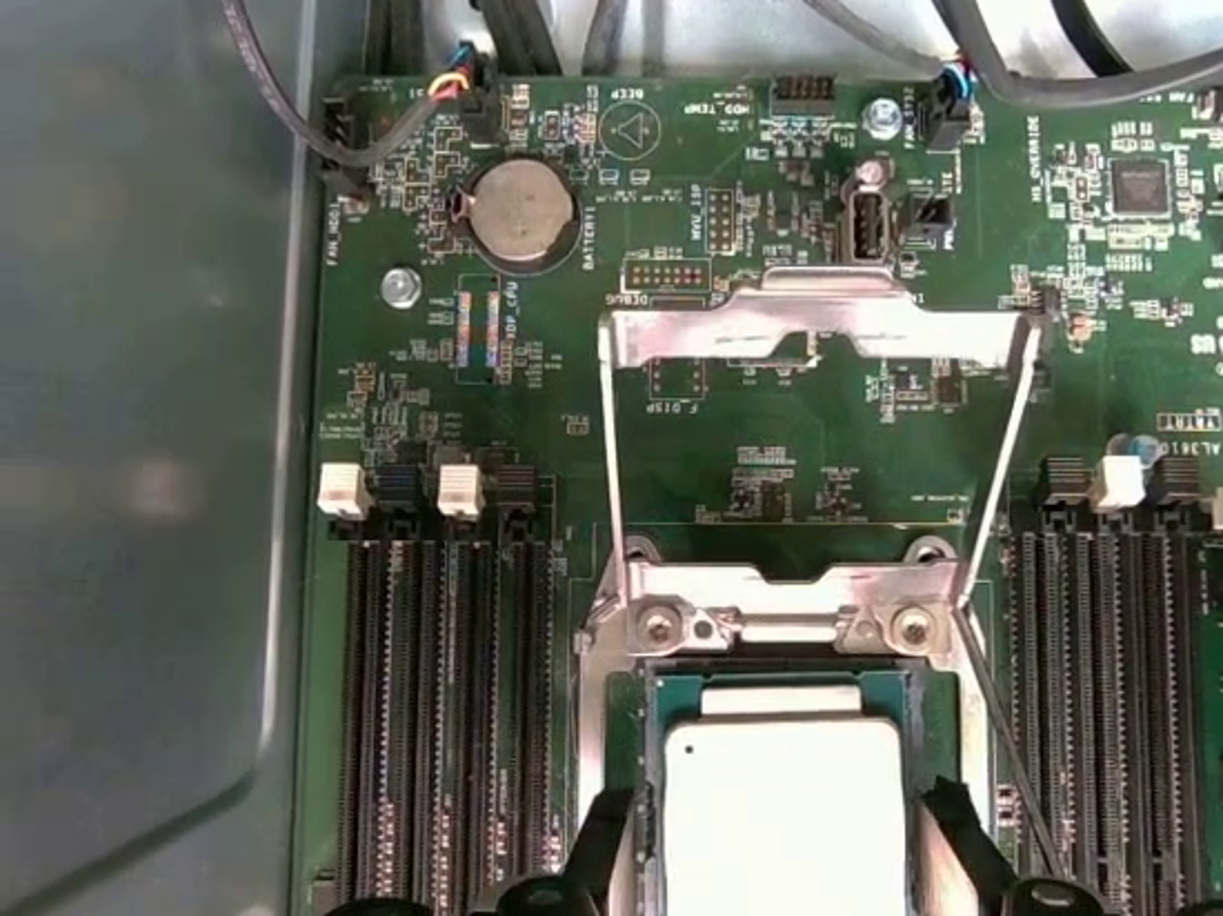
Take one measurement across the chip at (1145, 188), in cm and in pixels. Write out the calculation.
Actual size ≈ 1.1 cm
Opposite edges: (1112, 188), (1168, 188)
Size in the image = 1168 - 1112 = 56 px
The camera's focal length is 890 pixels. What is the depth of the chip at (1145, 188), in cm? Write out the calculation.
Distance = focal length * actual size / size in the image = 890 * 1.1 / 56 = 17.5 cm
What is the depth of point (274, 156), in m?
0.158
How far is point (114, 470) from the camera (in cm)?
11.6
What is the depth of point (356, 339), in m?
0.170
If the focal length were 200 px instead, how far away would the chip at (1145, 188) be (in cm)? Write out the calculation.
Distance = focal length * actual size / size in the image = 200 * 1.1 / 56 = 3.9 cm
